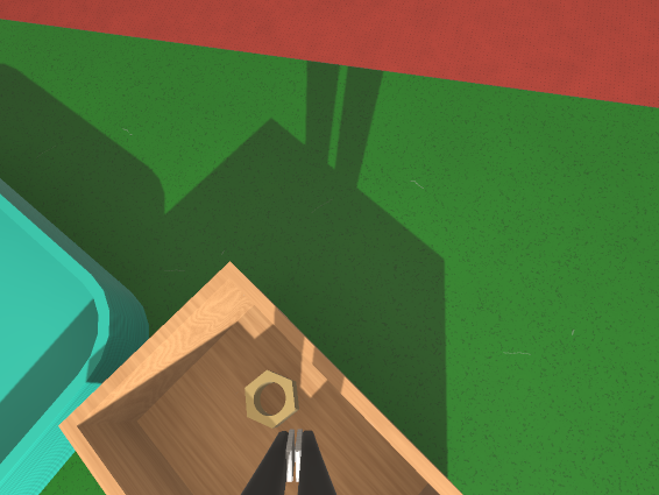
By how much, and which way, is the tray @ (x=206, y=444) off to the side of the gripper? Left: 3.8 centimeters
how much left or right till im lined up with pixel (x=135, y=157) Left: 8.9 centimeters
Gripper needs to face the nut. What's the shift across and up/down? Left: 1.8 centimeters / up: 0.9 centimeters
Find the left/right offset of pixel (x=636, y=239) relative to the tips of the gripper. Right: 14.5 centimeters
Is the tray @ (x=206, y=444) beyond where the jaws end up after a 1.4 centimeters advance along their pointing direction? Yep
